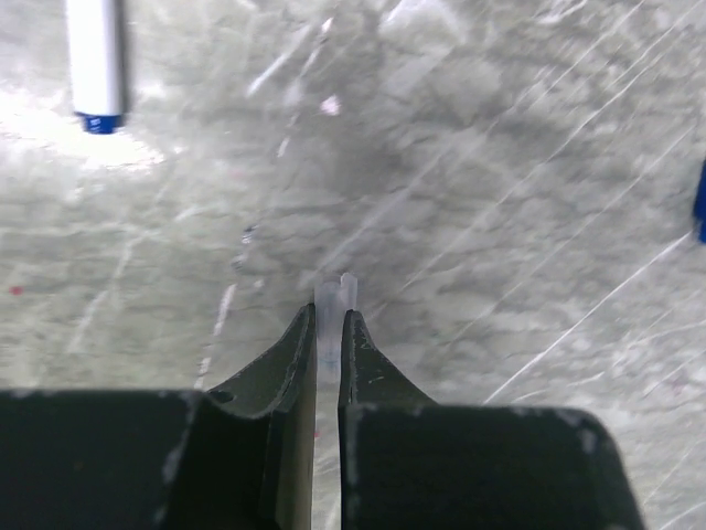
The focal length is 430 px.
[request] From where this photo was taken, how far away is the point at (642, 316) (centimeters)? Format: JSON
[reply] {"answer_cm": 19.2}
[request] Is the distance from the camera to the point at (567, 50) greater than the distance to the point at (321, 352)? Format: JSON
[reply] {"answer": true}
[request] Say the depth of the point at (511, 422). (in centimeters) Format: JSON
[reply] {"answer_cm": 3.2}
